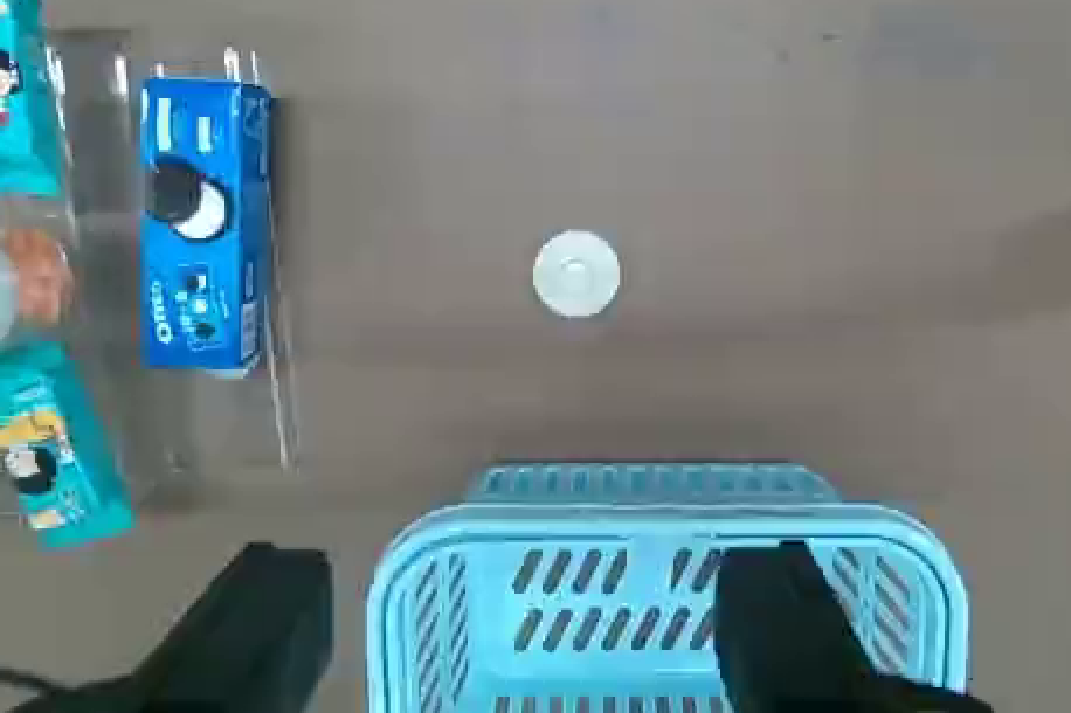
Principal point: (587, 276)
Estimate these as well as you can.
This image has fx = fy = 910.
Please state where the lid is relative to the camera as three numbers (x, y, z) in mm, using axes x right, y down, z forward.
[-4, -1, 630]
